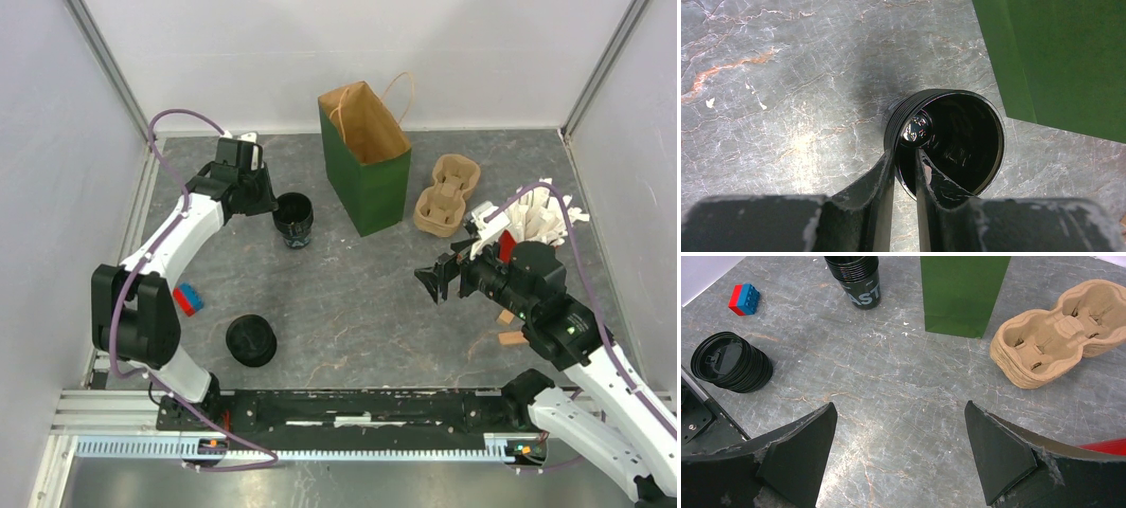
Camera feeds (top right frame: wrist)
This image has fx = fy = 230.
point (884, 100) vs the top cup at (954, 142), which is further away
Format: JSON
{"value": "point (884, 100)"}
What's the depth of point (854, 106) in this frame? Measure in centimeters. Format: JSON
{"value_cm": 26.7}
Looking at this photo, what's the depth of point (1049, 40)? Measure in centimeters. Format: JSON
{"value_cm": 20.7}
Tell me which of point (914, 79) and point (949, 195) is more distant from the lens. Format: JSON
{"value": "point (914, 79)"}
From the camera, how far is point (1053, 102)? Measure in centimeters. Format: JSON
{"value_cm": 23.4}
